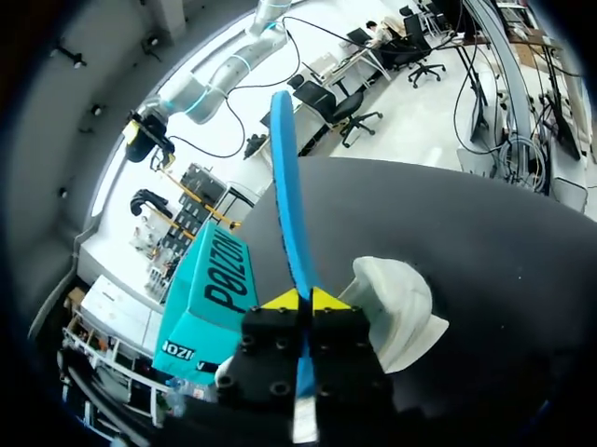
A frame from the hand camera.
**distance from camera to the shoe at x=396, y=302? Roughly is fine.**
12 centimeters

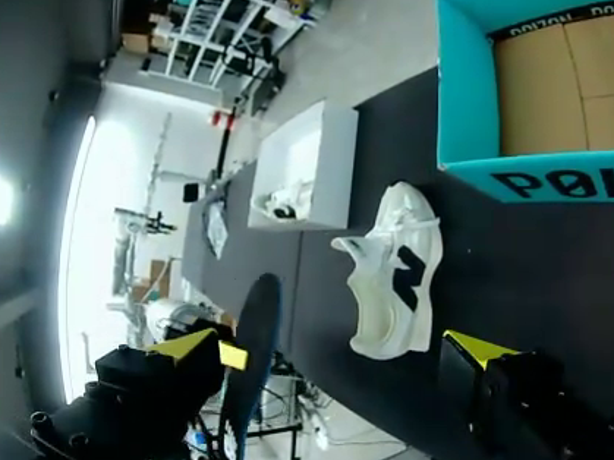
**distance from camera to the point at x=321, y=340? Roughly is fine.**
71 centimeters

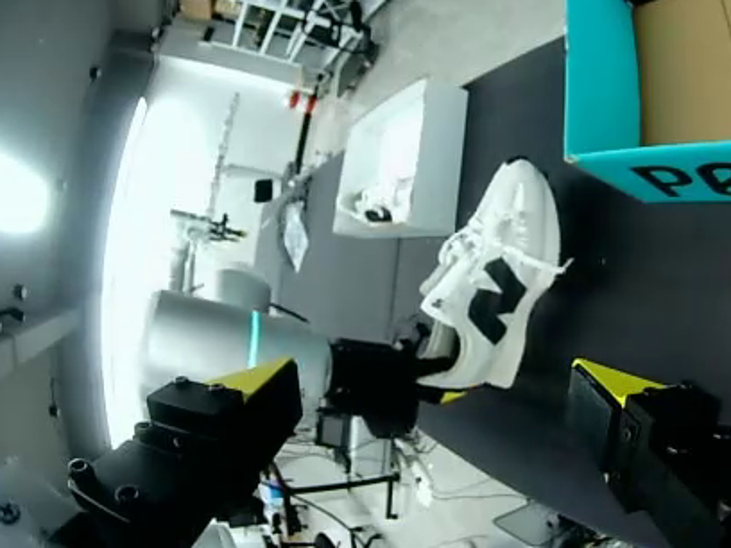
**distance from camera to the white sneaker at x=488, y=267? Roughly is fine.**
39 centimeters

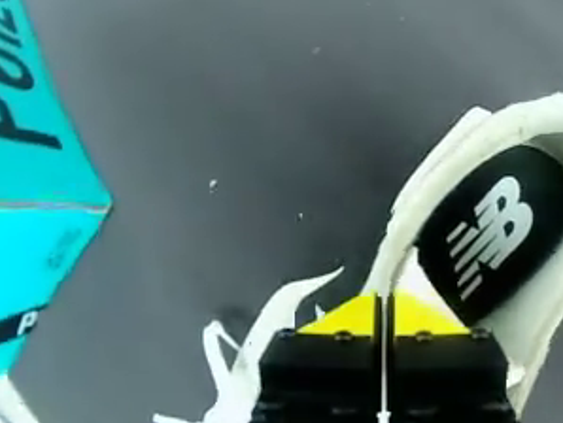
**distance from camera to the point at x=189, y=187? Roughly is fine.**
26 centimeters

